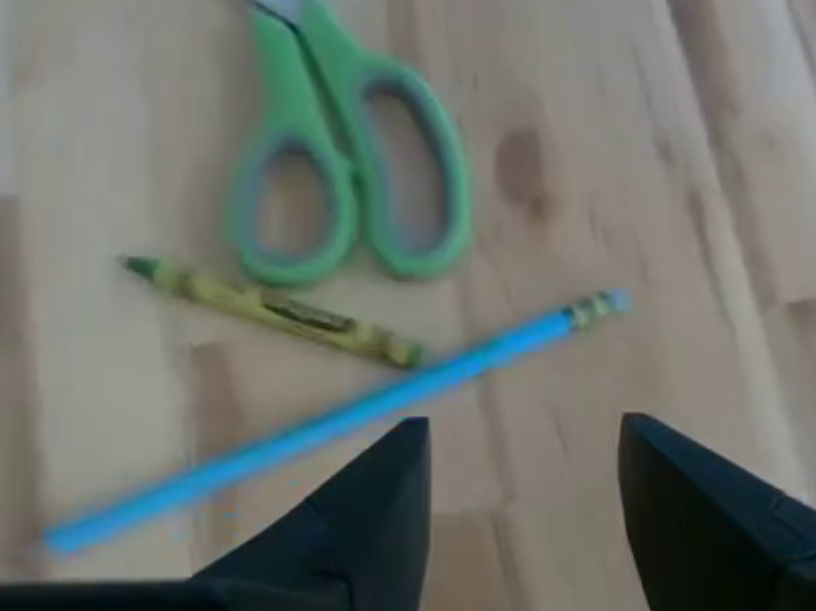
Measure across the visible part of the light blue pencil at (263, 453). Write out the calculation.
True size ≈ 18.1 cm
Edges: (45, 548), (626, 296)
Size in pixels = √((626 - 45)² + (548 - 296)²) = 633 px
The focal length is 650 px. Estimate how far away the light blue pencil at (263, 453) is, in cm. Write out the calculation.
Depth = focal length · true size / size in pixels = 650 · 18.1 / 633 = 18.6 cm
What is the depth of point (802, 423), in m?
0.202
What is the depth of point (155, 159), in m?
0.201
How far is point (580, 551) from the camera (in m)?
0.189
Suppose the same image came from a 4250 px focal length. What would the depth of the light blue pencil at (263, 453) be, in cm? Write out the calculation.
Depth = focal length · true size / size in pixels = 4250 · 18.1 / 633 = 121.5 cm
